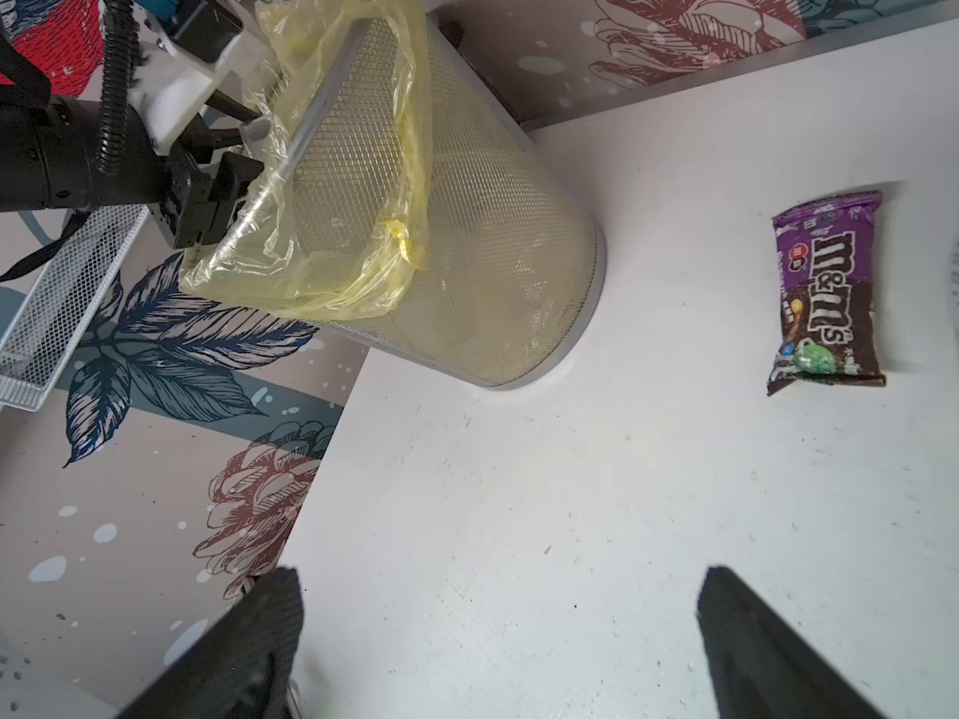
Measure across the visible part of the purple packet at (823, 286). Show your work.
Actual size ≈ 12.2 cm
Endpoints: (822, 197), (826, 384)
Size in pixels = sqrt((826 - 822)^2 + (384 - 197)^2) = 187 px
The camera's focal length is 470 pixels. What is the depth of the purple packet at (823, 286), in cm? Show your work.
Distance from the camera = focal length * actual size / size in pixels = 470 * 12.2 / 187 = 30.7 cm
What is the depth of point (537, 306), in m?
0.401
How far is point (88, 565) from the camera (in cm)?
59.8
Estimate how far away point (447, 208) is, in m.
0.311
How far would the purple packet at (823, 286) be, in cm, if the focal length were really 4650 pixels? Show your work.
Distance from the camera = focal length * actual size / size in pixels = 4650 * 12.2 / 187 = 303.4 cm
